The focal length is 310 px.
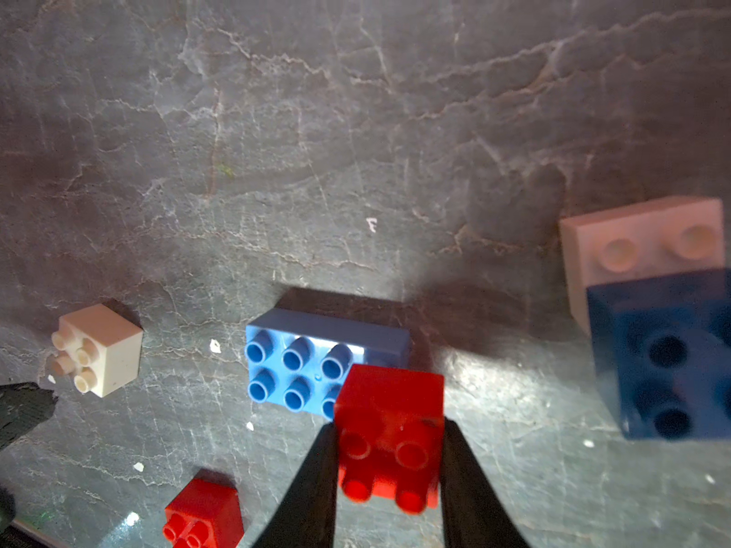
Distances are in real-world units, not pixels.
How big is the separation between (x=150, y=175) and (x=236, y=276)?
0.059 m

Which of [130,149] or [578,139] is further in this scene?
[130,149]

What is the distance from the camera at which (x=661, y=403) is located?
6.6cm

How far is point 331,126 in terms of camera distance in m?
0.116

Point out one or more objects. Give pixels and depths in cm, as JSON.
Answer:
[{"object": "long blue brick", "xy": [299, 360], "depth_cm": 11.7}, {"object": "dark blue square brick", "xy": [694, 351], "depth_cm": 6.3}, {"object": "clamped red brick", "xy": [390, 403], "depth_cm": 9.1}]

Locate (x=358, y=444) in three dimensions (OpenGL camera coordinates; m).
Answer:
(-0.002, -0.046, -0.090)

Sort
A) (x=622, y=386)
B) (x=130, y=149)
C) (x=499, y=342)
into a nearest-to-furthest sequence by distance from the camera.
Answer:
(x=622, y=386) < (x=499, y=342) < (x=130, y=149)

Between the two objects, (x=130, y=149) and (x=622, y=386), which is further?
(x=130, y=149)

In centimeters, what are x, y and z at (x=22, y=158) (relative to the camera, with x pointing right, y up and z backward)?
(-18.4, 5.8, -17.4)

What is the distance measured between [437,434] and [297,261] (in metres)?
0.084

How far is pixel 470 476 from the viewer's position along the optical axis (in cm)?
7.1

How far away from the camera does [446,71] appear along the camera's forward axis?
0.100 m

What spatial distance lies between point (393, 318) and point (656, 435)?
83 millimetres

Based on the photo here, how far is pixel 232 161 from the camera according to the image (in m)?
0.133

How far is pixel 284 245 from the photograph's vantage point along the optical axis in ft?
0.444

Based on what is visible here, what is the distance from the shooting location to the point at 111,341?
163 millimetres

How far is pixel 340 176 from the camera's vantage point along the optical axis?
120 mm

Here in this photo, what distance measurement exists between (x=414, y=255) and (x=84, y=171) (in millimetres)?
171
